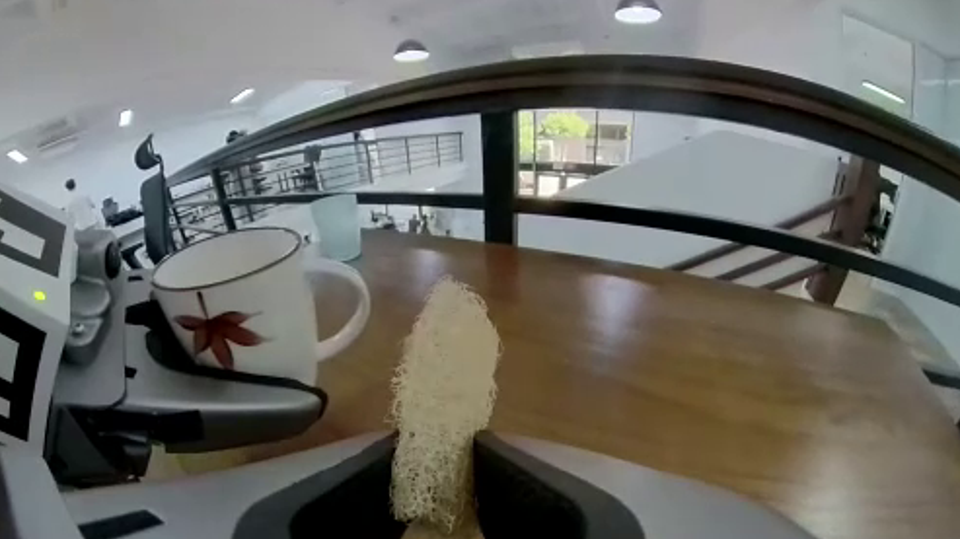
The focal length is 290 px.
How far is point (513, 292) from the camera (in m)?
0.340
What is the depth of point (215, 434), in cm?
9.5
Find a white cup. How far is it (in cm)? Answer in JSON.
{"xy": [232, 296], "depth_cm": 9.8}
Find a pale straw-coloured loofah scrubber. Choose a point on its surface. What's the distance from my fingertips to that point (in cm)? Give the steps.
Where the fingertips would meet: pixel (430, 423), depth ≈ 10.7 cm
Pale straw-coloured loofah scrubber: pixel (444, 376), depth ≈ 10.0 cm
Forward = object depth − fingertip depth = 10.0 − 10.7 = -0.7 cm
Right of the fingertips ≈ 0.6 cm
Down from the fingertips ≈ -2.1 cm
Straight-line distance = √(forward² + right² + down²) = √((-0.7)² + 0.6² + (-2.1)²) = 2.3 cm
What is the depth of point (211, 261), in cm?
14.1
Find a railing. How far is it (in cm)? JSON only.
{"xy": [561, 74], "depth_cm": 36.0}
